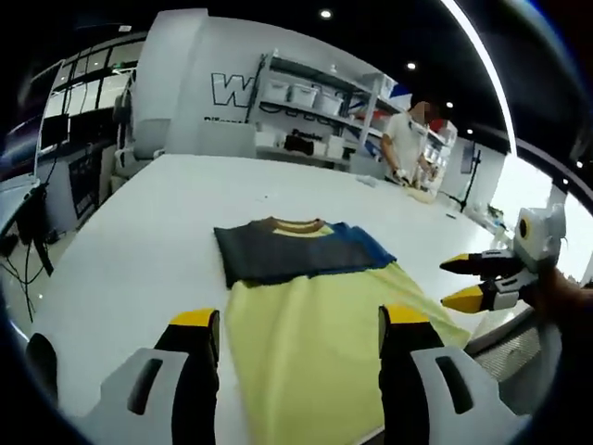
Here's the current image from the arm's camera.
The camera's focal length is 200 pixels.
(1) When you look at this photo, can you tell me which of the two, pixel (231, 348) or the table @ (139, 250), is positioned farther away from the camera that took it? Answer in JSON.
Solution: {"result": "table @ (139, 250)"}
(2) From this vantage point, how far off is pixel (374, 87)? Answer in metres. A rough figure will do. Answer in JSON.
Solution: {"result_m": 2.15}
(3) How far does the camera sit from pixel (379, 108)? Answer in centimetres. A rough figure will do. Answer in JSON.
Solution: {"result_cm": 277}
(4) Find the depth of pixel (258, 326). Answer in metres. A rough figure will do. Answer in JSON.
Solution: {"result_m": 0.20}
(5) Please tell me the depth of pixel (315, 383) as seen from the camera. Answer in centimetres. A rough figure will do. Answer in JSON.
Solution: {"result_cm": 15}
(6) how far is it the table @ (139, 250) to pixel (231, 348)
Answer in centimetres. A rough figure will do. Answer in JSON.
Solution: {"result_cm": 23}
